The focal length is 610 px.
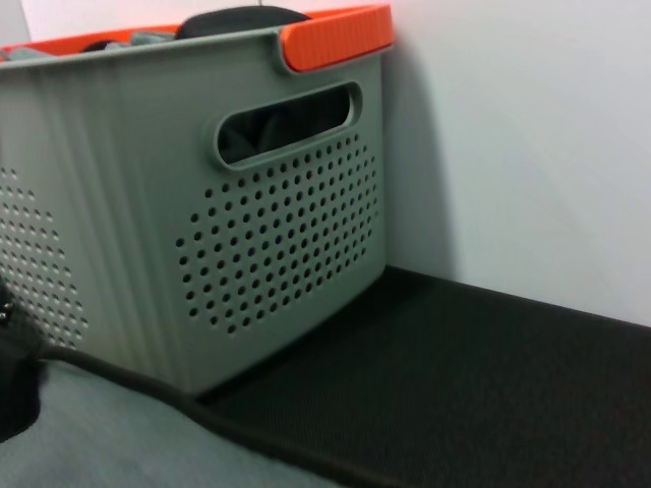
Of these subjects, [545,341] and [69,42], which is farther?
[69,42]

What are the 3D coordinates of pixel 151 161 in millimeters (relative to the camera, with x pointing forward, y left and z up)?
(279, 82, 38)

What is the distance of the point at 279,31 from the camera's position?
11.97 inches

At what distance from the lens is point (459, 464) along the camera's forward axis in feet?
0.932

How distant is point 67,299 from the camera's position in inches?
12.63

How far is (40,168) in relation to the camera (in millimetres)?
281

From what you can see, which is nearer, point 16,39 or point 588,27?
point 588,27

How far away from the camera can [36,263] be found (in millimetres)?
324

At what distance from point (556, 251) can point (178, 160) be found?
23.6 cm

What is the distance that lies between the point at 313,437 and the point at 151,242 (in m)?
0.125

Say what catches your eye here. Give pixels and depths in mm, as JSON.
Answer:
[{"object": "white wall", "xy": [509, 133], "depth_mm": 377}, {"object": "tablecloth", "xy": [488, 386], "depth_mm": 333}, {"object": "box", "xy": [154, 203], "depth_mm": 286}]

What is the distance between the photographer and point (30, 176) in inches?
11.32

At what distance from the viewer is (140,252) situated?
0.292 meters

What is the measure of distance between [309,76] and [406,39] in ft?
0.328

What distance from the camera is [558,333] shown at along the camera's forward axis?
1.220 feet

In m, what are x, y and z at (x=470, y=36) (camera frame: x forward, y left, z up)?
(0.372, -0.083, 0.126)

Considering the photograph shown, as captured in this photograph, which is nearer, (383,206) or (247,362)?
(247,362)

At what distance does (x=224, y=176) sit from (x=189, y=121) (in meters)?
0.034
